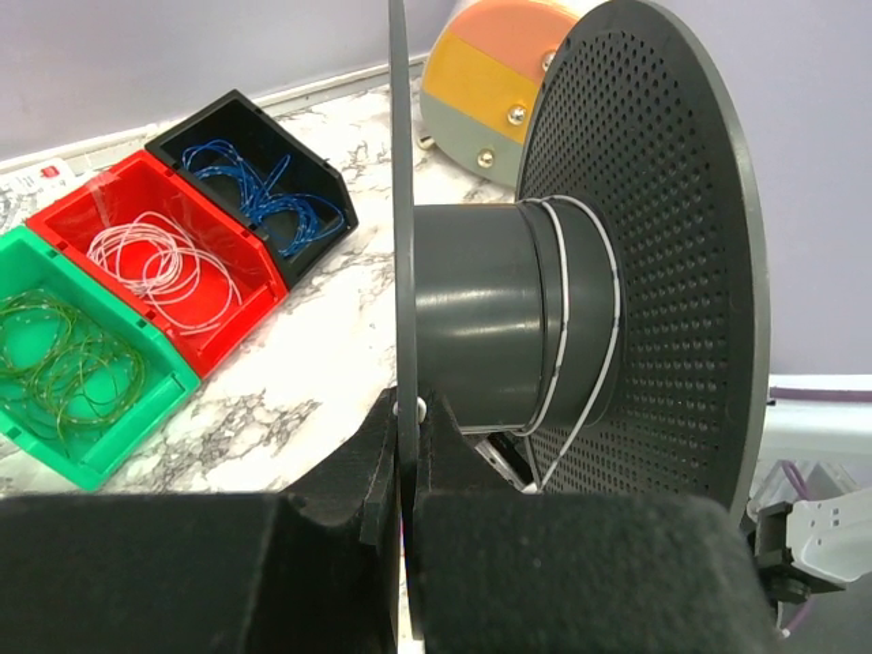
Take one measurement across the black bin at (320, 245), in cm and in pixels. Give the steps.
Physical size ≈ 18.2 cm
Opposite edges: (195, 115), (332, 246)
Size in the image = √((332 - 195)² + (246 - 115)²) = 190 px
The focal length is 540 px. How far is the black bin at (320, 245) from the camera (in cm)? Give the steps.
Depth = focal length × physical size / size in the image = 540 × 18.2 / 190 = 51.7 cm
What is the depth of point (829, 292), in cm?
69.8
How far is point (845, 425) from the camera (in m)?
0.339
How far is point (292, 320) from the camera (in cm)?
56.1
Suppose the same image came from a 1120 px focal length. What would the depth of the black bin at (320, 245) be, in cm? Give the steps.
Depth = focal length × physical size / size in the image = 1120 × 18.2 / 190 = 107.3 cm
